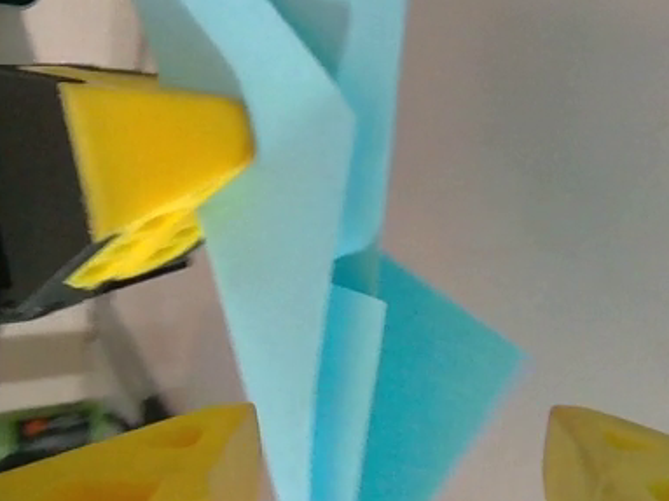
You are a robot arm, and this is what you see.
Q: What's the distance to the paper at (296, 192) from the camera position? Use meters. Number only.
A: 0.151
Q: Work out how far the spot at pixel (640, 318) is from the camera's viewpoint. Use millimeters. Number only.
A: 213
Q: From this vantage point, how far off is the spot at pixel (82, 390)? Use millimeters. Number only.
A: 797
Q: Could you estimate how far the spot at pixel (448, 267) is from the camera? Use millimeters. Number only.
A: 291
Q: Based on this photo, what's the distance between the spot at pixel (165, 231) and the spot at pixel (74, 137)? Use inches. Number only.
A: 1.2
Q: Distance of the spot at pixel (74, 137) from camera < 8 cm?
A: no
